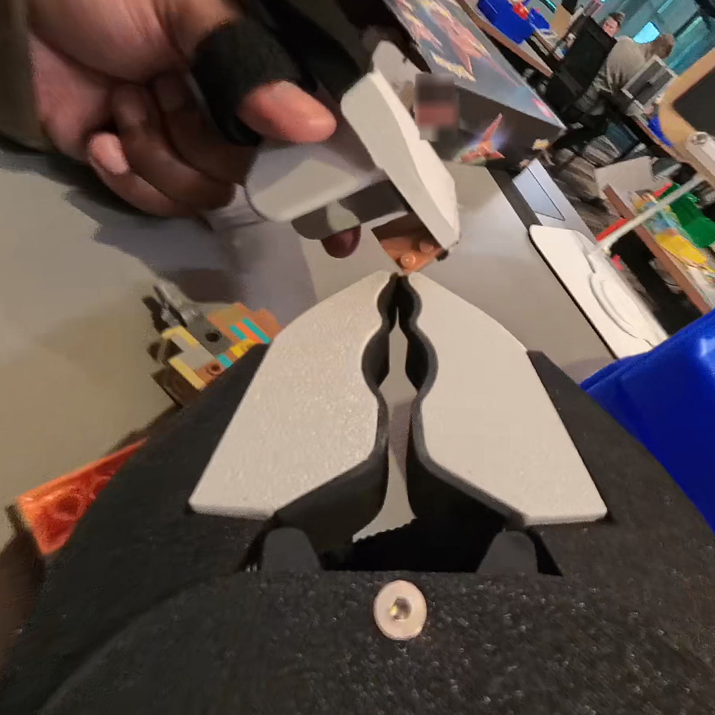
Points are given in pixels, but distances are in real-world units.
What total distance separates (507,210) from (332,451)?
437 mm

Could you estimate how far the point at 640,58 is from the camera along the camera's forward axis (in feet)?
9.657

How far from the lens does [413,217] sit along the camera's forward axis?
14.6 cm

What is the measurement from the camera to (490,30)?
1908mm

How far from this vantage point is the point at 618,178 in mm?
3429

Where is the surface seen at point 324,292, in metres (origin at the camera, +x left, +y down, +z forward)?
(0.016, -0.038, 0.237)

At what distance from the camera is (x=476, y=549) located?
2.90 inches

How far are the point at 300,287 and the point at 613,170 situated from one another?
4.206 meters

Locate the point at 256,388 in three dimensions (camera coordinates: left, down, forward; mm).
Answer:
(19, 5, 88)

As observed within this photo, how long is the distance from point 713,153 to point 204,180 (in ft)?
1.550

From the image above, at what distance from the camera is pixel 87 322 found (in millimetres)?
168

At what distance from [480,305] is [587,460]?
0.836 feet

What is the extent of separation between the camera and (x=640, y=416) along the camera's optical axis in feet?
0.412

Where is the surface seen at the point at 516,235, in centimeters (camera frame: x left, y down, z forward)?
(-16.4, -12.7, 41.8)

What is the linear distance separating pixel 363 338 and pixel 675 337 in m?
0.093

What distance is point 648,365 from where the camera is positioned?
0.121 meters

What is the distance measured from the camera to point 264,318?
0.607 feet
